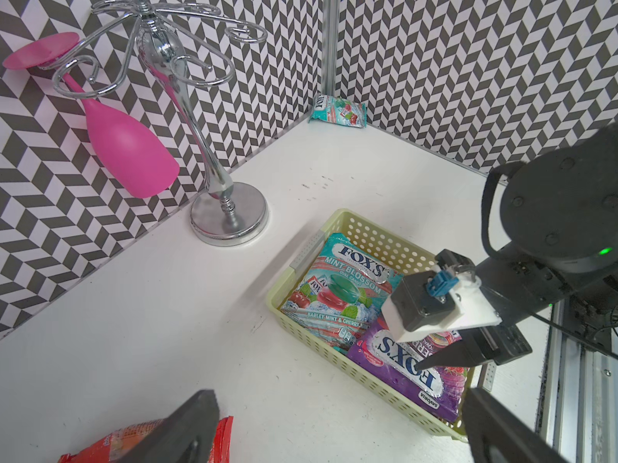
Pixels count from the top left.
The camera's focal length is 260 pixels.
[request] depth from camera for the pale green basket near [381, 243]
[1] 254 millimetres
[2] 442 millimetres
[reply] [2]
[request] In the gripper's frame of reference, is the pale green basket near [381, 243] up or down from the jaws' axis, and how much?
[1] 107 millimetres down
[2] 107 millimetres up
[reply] [1]
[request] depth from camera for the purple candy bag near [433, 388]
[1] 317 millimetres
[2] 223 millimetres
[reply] [1]
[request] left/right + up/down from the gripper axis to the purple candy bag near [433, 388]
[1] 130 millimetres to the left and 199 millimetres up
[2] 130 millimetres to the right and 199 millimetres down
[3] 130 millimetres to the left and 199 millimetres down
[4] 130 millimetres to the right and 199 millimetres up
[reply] [2]
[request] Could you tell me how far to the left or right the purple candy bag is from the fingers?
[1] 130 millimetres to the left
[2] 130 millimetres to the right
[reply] [2]
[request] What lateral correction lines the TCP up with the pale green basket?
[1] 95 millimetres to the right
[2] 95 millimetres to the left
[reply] [1]
